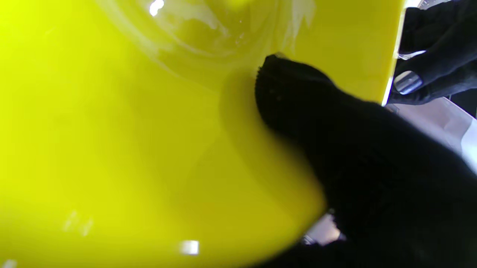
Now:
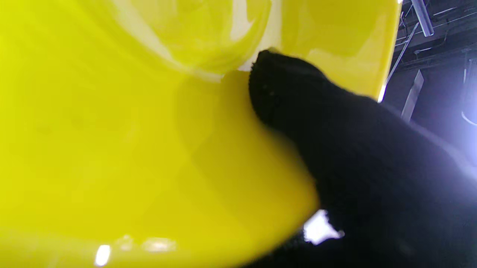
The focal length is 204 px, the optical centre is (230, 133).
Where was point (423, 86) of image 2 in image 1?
out of view
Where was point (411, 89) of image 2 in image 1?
out of view
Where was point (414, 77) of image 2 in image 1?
out of view
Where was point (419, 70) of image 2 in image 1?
out of view
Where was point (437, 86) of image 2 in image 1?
out of view
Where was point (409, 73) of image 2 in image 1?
out of view
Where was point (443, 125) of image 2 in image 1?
out of view
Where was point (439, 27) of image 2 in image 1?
out of view
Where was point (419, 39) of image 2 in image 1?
out of view
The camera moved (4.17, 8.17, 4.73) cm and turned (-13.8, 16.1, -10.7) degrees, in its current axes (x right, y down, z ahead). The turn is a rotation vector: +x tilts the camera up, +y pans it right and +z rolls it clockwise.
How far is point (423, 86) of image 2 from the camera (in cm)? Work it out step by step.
In image 1: out of view, so can't triangulate
Estimated depth ≈ 342.3 cm
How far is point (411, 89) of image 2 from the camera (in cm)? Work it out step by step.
In image 1: out of view, so can't triangulate
Estimated depth ≈ 342.4 cm
